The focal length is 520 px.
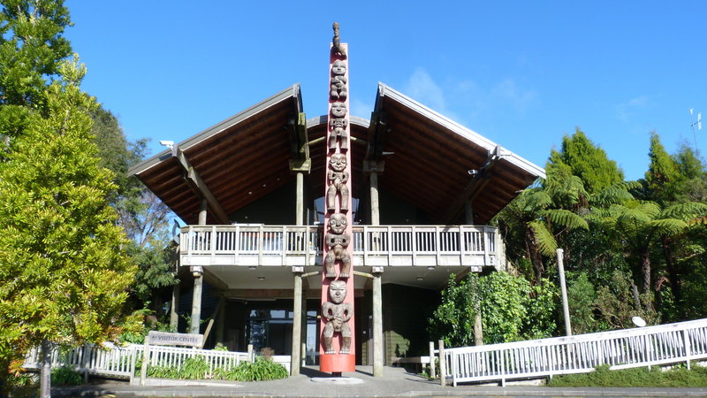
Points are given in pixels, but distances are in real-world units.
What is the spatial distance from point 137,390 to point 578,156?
2702 cm

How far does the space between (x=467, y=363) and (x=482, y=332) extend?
2630 mm

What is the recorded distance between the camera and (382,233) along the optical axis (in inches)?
673

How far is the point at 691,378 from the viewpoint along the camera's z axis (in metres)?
11.4

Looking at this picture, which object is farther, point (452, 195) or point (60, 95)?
point (452, 195)

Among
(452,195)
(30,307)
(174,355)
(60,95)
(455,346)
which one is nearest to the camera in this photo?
(30,307)

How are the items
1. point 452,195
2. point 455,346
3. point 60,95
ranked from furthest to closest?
point 452,195
point 455,346
point 60,95

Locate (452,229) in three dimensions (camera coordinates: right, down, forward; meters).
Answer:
(3.05, 0.94, 15.98)

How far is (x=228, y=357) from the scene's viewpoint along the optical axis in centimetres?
1372

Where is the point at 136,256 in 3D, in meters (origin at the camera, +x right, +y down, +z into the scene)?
(-8.46, 2.22, 20.30)

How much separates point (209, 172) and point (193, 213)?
3366 millimetres

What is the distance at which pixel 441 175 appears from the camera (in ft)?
59.6

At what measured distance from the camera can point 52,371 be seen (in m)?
12.5

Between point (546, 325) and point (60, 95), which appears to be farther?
point (546, 325)

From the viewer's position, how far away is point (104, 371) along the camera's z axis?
12.8m

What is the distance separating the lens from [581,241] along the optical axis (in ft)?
65.4

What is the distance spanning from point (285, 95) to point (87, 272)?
8483 mm

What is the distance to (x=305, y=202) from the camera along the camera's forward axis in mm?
20812

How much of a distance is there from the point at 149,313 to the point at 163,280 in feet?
7.10

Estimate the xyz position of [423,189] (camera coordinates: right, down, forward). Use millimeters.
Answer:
(2666, -352, 19750)

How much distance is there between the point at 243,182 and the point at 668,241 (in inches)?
626

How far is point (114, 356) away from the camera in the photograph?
12.8 m

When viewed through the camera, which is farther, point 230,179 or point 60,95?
point 230,179
